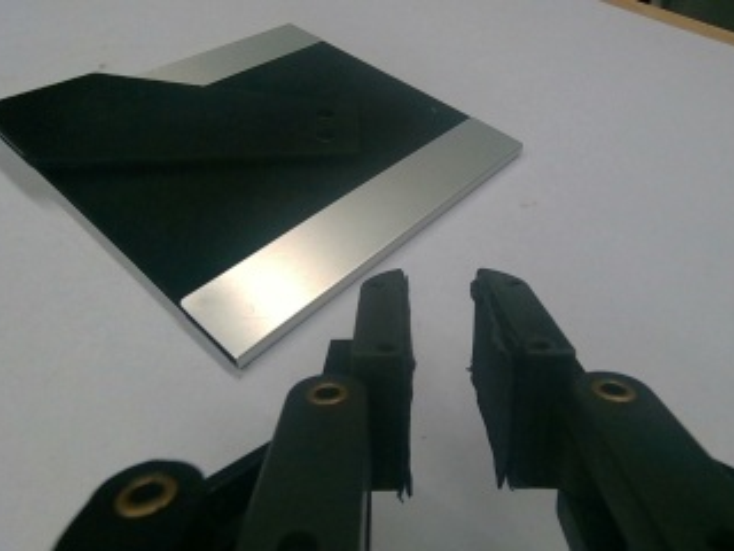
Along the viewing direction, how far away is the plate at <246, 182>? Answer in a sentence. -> From the viewpoint of this photo, the plate at <246, 182> is 19.6 cm away.
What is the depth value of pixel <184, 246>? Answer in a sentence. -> The distance between the lens and pixel <184, 246> is 17.4 cm.
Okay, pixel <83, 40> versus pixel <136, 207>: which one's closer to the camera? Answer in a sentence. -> Of pixel <83, 40> and pixel <136, 207>, the shallower in depth is pixel <136, 207>.
